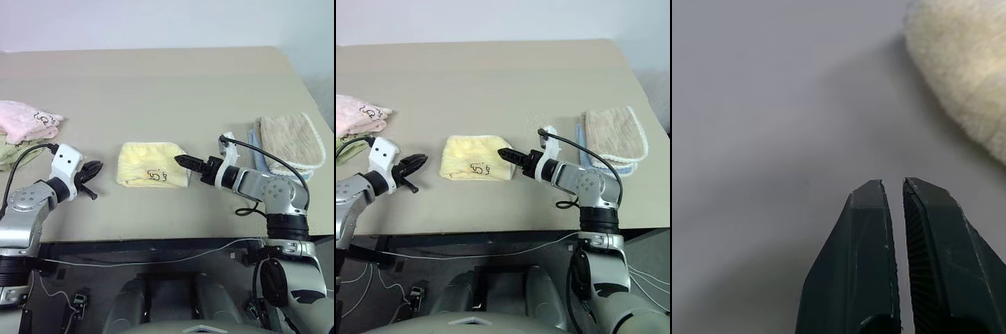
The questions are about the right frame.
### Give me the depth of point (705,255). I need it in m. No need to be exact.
About 0.13 m from the camera.

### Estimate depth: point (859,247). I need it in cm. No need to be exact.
Its depth is about 7 cm.

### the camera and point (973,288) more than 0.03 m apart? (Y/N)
Y.

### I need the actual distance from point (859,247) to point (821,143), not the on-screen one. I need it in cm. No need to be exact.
The distance is about 8 cm.

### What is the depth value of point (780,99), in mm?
169 mm from the camera.

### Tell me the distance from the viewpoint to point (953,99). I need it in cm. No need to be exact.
Approximately 12 cm.

